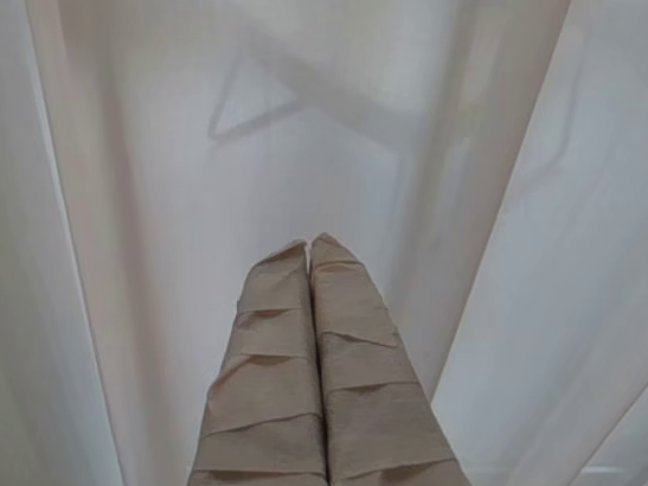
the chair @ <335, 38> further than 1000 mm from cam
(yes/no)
no

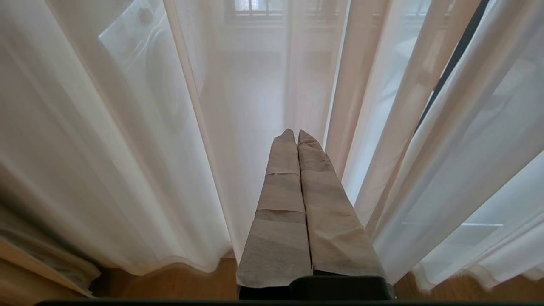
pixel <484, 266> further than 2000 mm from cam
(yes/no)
no

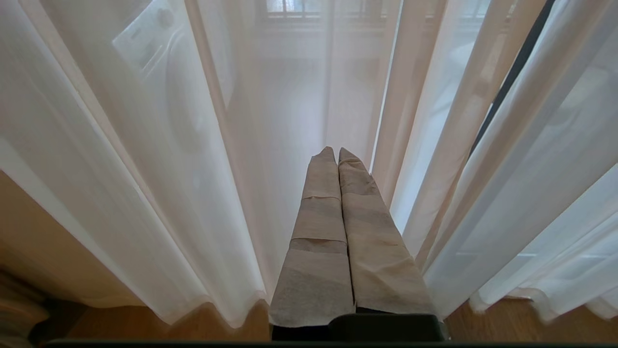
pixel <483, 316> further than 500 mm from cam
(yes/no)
yes

